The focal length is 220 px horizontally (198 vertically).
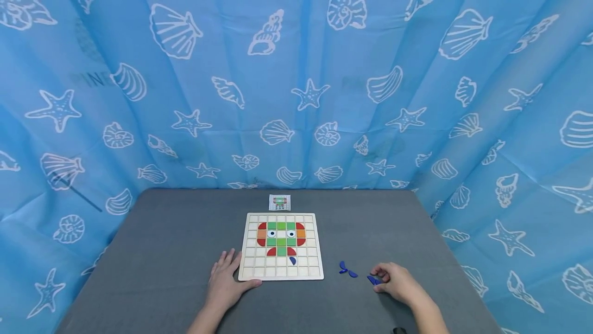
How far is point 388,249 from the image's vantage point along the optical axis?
651 mm

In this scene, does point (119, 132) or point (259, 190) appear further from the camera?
point (259, 190)

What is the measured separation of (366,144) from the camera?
0.664 m

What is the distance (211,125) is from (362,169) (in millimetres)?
514

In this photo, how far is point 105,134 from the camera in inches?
23.86

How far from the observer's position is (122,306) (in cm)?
52.4

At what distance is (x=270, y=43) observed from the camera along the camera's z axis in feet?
1.496

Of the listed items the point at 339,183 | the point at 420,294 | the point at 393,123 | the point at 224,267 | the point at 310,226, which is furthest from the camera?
the point at 339,183

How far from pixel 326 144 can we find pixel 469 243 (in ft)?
1.820

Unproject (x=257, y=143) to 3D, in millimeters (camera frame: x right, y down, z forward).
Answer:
(-107, -75, 671)

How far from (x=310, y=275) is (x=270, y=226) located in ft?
0.636

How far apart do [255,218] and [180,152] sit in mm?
331

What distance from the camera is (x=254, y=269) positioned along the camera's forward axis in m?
0.595

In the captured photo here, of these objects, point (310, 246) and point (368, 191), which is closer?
point (310, 246)

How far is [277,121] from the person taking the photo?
608 millimetres

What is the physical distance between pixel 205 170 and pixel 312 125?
399mm

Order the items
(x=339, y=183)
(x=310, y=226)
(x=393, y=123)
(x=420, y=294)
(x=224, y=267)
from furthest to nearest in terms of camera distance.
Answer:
(x=339, y=183), (x=310, y=226), (x=393, y=123), (x=224, y=267), (x=420, y=294)

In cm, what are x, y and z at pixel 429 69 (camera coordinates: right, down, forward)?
(32.2, -25.2, 51.7)

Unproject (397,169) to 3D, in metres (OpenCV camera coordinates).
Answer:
(0.363, 0.014, 0.762)

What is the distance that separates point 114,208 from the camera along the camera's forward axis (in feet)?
2.176

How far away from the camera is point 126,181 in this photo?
707mm

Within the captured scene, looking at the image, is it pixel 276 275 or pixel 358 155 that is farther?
pixel 358 155

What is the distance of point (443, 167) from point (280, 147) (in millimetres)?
597
